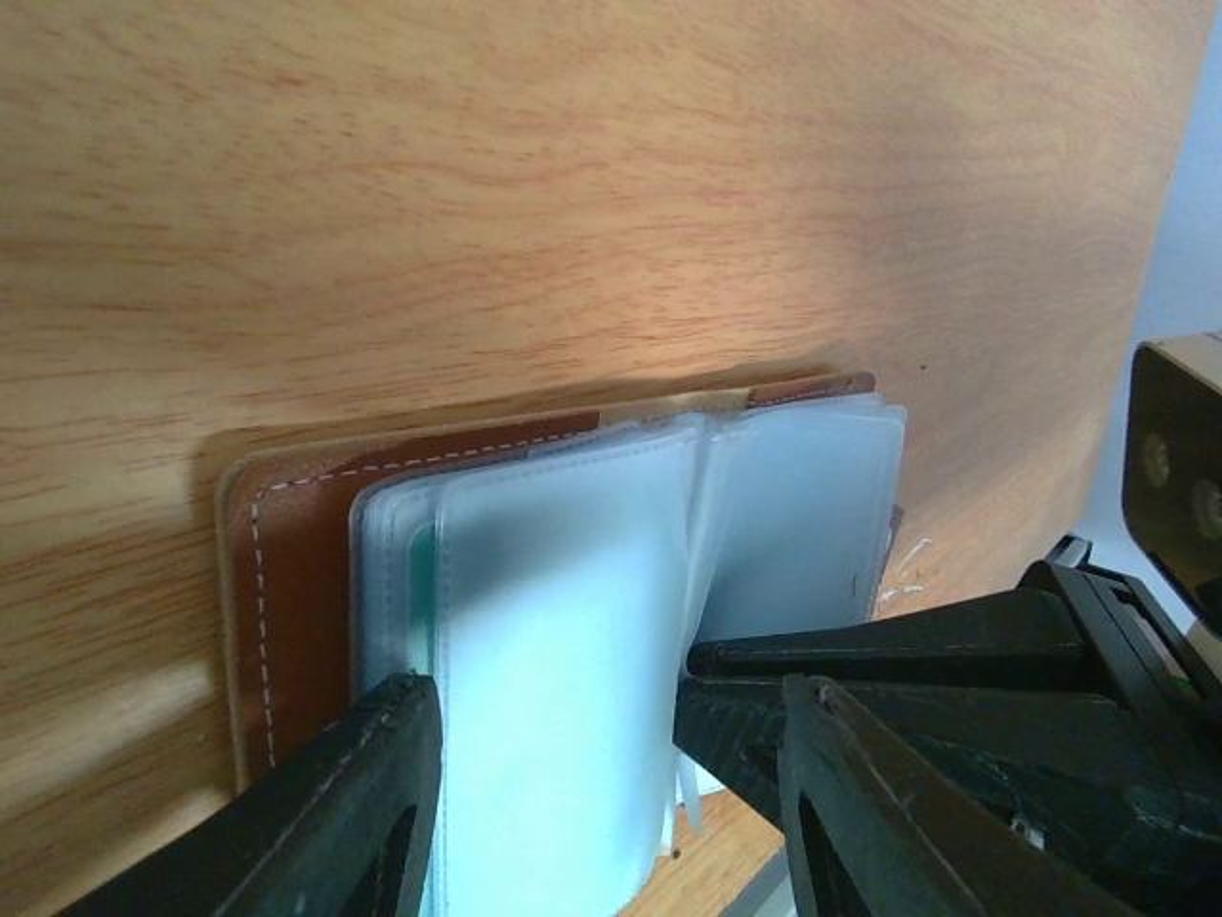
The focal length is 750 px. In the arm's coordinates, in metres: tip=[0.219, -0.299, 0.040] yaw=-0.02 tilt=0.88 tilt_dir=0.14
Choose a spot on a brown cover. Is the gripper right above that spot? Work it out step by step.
Brown cover: at (287, 497)
Where the gripper would land: (503, 656)
Offset right in the image ≈ -0.024 m
Offset up in the image ≈ 0.030 m
Image right, in the arm's axes = (cos(yaw), sin(yaw)) = (cos(-0.02), sin(-0.02)) = (1.000, -0.020)
Image up, in the arm's axes = (-sin(yaw), cos(yaw)) = (0.020, 1.000)
Move = offset right × image right + offset up × image up = -0.024 × (1.000, -0.020) + 0.030 × (0.020, 1.000) = (-0.023, 0.030) m
Goal = tip + move = (0.219, -0.299) + (-0.023, 0.030) = (0.196, -0.269) m
Distance to move = √((-0.023)² + 0.030²) = 0.038 m
Lined up (within 0.02 m)? 0.038 ≥ 0.02, so no
